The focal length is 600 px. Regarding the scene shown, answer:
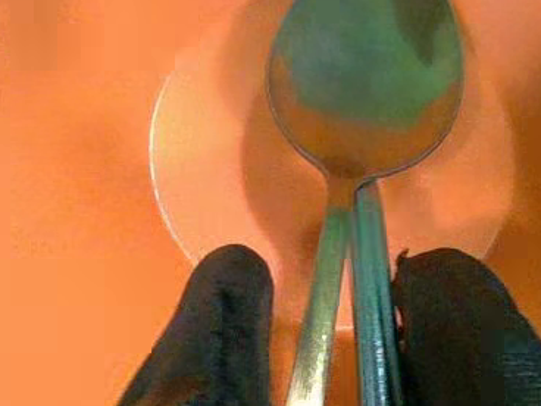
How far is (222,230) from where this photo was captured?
0.139 m

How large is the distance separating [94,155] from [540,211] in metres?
0.104

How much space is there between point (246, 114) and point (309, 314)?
64 mm

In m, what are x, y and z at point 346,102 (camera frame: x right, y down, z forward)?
(0.015, -0.020, 0.122)

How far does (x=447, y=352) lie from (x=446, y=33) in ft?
0.275

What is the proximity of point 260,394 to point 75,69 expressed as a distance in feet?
0.323

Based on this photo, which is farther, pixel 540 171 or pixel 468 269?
pixel 540 171

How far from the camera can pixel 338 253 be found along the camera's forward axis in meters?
0.101

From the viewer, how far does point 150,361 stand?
0.234 feet

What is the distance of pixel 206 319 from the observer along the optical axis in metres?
0.075

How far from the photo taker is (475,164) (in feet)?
0.474

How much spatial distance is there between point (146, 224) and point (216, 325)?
0.069 m

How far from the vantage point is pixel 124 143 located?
0.141m

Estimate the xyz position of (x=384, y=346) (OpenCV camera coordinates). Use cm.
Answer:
(1.6, 2.0, 8.2)

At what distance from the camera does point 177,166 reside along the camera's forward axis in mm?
142

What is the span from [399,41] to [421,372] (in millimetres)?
77

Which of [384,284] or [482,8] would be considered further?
[482,8]

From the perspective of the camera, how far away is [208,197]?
0.461ft

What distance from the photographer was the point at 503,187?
0.144 meters

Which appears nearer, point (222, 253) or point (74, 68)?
point (222, 253)

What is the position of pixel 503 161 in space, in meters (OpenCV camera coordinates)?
(0.056, -0.010, 0.144)
